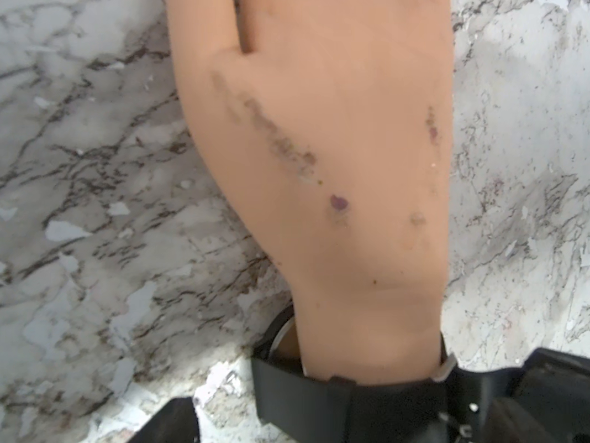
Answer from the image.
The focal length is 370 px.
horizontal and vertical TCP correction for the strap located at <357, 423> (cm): 0.5 to the right / 1.1 down
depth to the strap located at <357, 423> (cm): 10.4
